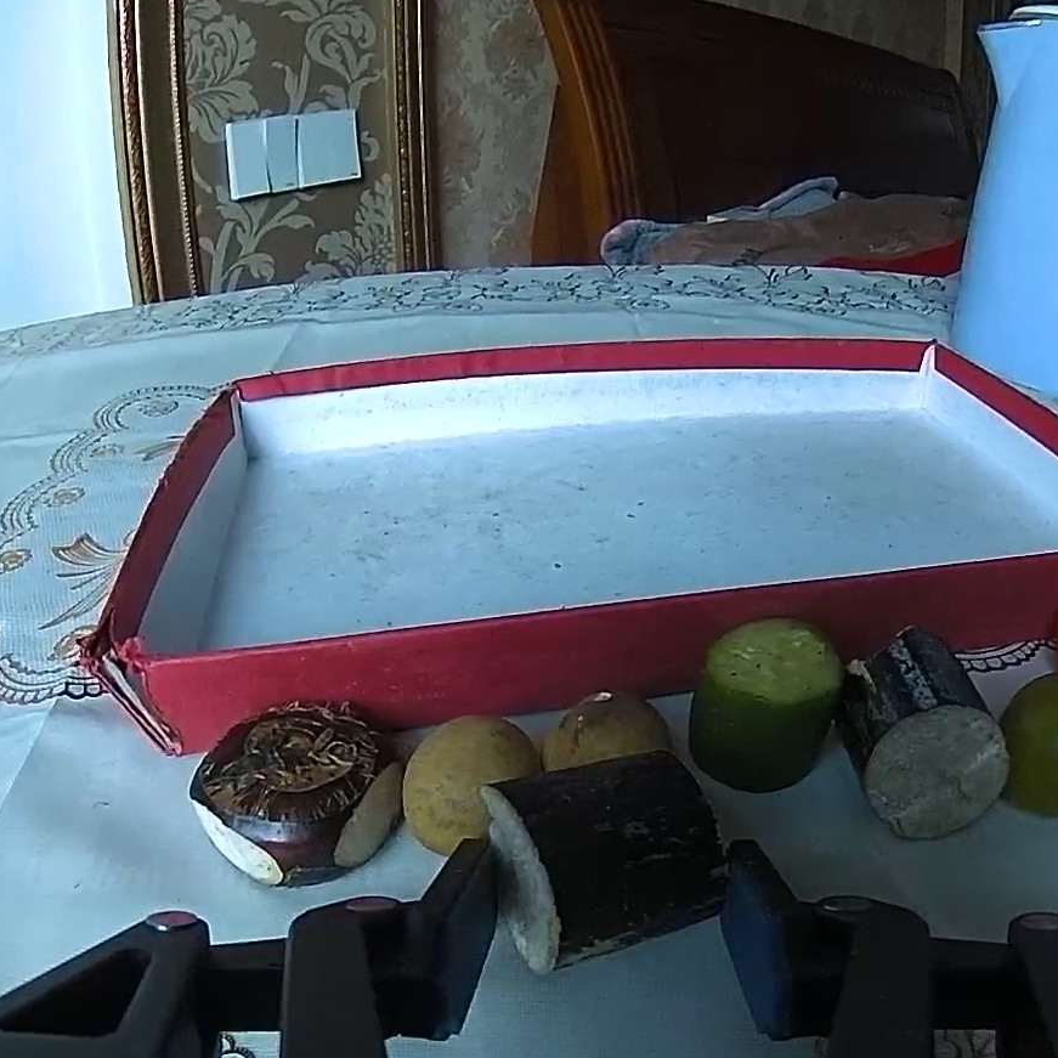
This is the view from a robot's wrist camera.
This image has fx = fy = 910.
Q1. If this photo were printed as a transparency, would the green cucumber chunk at (764, 705) appear on the left or right when viewed face-down?
A1. left

Q2. If the wooden headboard at (739, 102) were pushed sideways toward the image's nearest edge, would it go right or left?
A2. right

